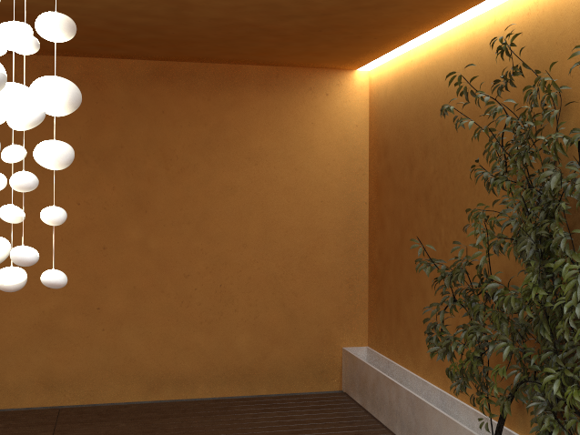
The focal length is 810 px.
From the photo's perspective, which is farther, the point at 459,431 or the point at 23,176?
the point at 459,431

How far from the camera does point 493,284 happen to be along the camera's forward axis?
3.91m

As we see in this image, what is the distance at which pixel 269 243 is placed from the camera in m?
7.39

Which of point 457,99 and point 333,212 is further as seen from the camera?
point 333,212

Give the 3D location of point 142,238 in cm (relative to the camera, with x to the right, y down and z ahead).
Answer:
(-129, 19, 715)

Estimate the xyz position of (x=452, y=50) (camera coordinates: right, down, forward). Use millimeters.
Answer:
(1152, -1187, 5665)

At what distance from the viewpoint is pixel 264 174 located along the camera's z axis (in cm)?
737

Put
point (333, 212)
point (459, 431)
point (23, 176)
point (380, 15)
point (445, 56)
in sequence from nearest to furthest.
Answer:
point (23, 176)
point (459, 431)
point (380, 15)
point (445, 56)
point (333, 212)

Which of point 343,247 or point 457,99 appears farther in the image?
point 343,247

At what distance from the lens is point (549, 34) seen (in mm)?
4369

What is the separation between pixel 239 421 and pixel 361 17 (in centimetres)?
328

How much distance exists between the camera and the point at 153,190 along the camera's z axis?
282 inches

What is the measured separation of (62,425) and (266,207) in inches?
98.5

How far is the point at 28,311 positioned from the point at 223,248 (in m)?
1.73

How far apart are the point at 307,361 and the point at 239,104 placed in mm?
2445

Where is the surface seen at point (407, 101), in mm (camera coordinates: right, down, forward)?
(962, -950, 6553)

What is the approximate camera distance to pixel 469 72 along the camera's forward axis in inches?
212

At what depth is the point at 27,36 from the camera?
90.0 inches

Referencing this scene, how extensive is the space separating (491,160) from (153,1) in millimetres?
2279

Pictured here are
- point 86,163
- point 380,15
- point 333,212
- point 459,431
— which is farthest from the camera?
point 333,212

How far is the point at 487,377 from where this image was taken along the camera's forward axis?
15.1 ft

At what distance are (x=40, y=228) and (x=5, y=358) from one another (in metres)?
1.12

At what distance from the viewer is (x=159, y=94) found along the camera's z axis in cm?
716
